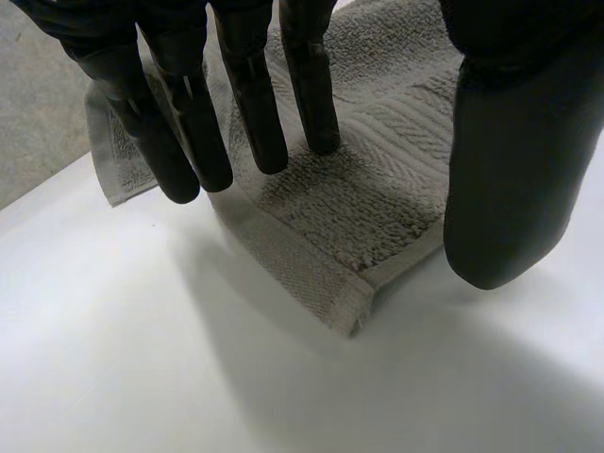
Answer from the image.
Prompt: When you look at this photo, can you tell me which of the two, pixel (39, 119) or pixel (78, 179), is positioned farther away from the camera that took it?
Response: Pixel (39, 119)

Prompt: Let me know the depth of pixel (22, 67). Write numbers in words.
Response: Four hundred sixty-four millimetres

Prompt: Measure the straight-line distance from pixel (46, 66) to pixel (12, 125). Write numbers in words.
Response: Eighty-nine millimetres

Prompt: How far from the camera would you say pixel (8, 177) is? Write numbers in words.
Response: Four hundred ninety-eight millimetres

Prompt: What is the distance between the camera and pixel (12, 125)? Write numbers in words.
Response: Four hundred eighty-one millimetres

Prompt: Any idea how far pixel (8, 177) is from pixel (22, 67)? Write numbers in words.
Response: One hundred forty-six millimetres

Prompt: camera to pixel (46, 66) distance pls
Write numbers in words.
Response: Four hundred seventy-five millimetres

Prompt: Can you tell how far pixel (23, 192) is from the camera? Write numbers in words.
Response: Five hundred eleven millimetres

